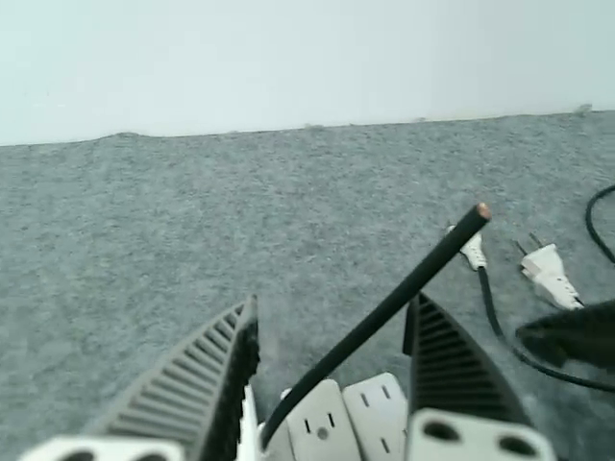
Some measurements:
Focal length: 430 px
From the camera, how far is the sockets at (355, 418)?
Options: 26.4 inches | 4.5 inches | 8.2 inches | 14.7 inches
8.2 inches
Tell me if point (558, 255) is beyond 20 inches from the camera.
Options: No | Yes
No
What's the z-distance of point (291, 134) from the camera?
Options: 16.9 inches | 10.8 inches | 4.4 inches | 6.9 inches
16.9 inches
